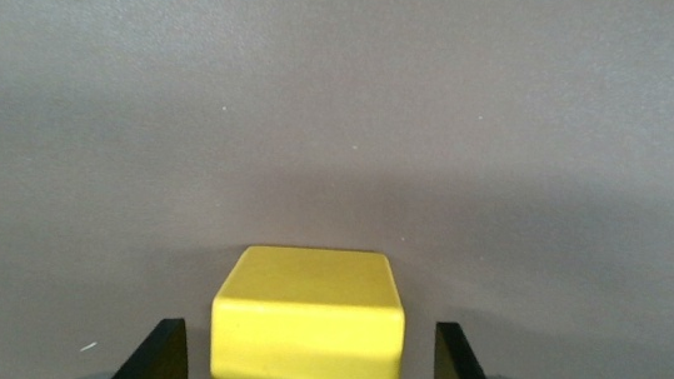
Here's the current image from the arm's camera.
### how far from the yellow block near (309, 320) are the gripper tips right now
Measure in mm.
About 44 mm straight-line.

